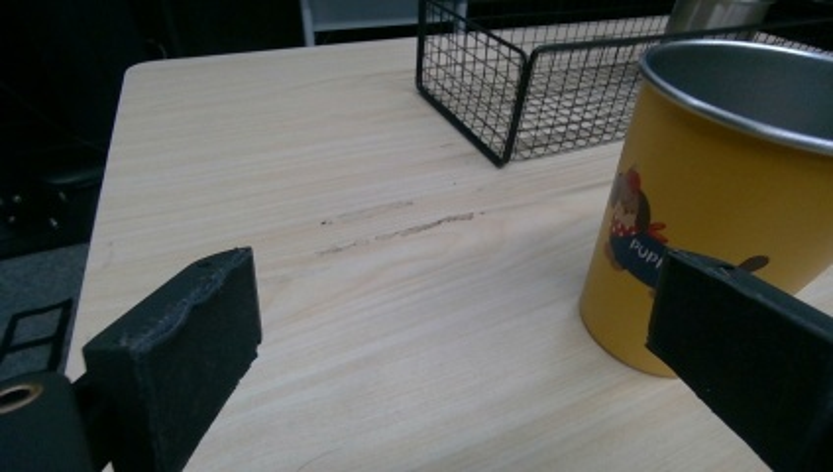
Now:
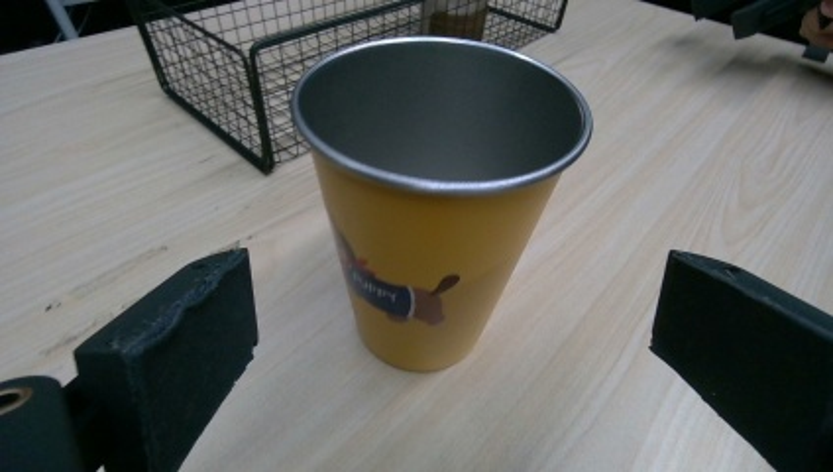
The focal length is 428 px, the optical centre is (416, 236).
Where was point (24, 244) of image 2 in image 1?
[310, 175]
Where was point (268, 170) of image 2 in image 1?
[502, 164]
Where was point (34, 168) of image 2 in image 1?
[319, 125]
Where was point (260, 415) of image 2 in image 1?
[484, 357]
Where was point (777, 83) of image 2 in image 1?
out of view
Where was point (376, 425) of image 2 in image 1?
[594, 404]
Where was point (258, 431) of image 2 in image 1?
[482, 369]
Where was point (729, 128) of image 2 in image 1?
out of view
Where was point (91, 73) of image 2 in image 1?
[362, 67]
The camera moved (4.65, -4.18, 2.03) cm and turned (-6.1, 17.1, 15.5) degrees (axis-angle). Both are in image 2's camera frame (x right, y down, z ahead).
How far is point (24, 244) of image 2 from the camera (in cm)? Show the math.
Same point in image 1: (310, 175)
Lens distortion: small
Corrected for the turn = (310, 175) rotated by (6.1, -17.1, -15.5) degrees = (134, 171)
Shift in x = 134 - 24 = 110 px
Pixels from centre = 134 - 416 = -282 px
Depth = (focal length · move right - pixels from centre · move ahead) / shift = (428 · 4.65 - (-282) · 2.03) / 110 = (1990.2 - (-572.46)) / 110 = 2562.66 / 110 = 23.3 cm
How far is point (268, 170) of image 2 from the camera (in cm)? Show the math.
Same point in image 1: (502, 164)
Lens distortion: small
Corrected for the turn = (502, 164) rotated by (6.1, -17.1, -15.5) degrees = (346, 114)
Shift in x = 346 - 268 = 78 px
Pixels from centre = 346 - 416 = -70 px
Depth = (focal length · move right - pixels from centre · move ahead) / shift = (428 · 4.65 - (-70) · 2.03) / 78 = (1990.2 - (-142.1)) / 78 = 2132.3 / 78 = 27.3 cm
